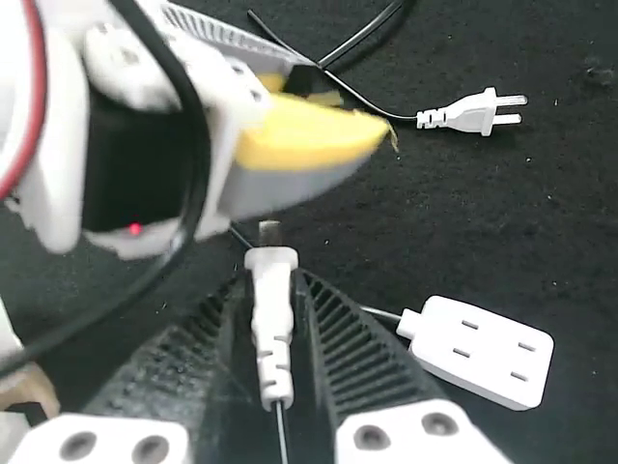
camera to the white plug @ 271,324 distance pls
A rough figure will do. Say it as you would aloud.
Answer:
Twelve centimetres
Which is closest to the camera between the point at 302,55 and the point at 219,184?
Answer:
The point at 219,184
What depth does the camera see the white outlet socket @ 478,353 at? A rough figure will do. Say it as you would aloud.
Answer:
Seventeen centimetres
distance from camera to the point at 353,184? A rough figure will do. Say it as you would aloud.
Answer:
Twenty-two centimetres
If I'm looking through this camera, how far away is the point at 491,441? A rough figure will do. Say it as you would aloud.
Answer:
Seventeen centimetres
which is nearer, the point at 495,257 or the point at 257,161
Answer:
The point at 257,161
Depth to the point at 564,394, please. A rough figure will do. Say it as you would aloud.
Answer:
Eighteen centimetres
Let me check the distance from the white plug @ 271,324 to the white outlet socket @ 478,353. A rough figure will do. Say it as you would aloud.
Answer:
Nine centimetres
